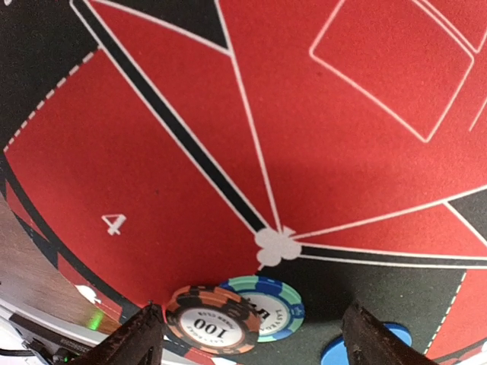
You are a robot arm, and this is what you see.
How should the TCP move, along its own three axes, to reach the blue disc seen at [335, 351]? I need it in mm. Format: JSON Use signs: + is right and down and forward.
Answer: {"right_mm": 40, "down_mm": 27, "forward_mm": -2}
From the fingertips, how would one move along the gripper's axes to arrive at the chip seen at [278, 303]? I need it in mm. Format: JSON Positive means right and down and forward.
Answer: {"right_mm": 10, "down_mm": -7, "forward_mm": 3}
